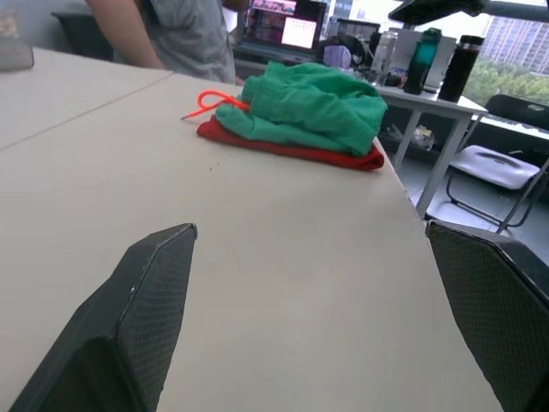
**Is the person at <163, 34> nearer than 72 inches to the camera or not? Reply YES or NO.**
YES

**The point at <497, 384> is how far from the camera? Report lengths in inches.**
3 inches

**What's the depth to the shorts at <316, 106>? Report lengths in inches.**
15 inches

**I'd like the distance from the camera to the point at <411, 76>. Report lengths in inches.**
45 inches

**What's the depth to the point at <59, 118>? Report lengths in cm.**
38 centimetres

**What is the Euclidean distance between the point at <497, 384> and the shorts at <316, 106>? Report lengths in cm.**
35 centimetres

